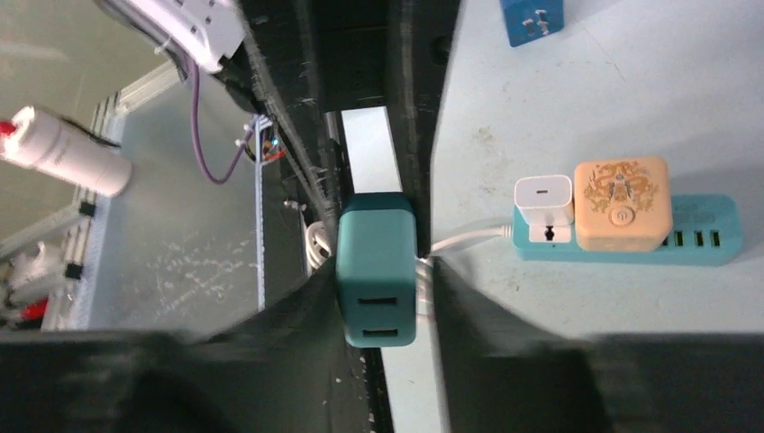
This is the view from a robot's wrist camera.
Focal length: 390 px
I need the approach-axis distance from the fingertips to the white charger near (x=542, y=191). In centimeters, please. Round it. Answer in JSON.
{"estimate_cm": 13}
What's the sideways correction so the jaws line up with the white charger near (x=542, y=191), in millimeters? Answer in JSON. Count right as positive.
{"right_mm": 124}
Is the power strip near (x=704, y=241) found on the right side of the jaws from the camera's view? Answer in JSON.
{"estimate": true}
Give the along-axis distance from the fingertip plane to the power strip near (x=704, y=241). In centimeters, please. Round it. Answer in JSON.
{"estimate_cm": 8}
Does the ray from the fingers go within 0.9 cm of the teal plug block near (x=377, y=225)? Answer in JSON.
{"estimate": false}
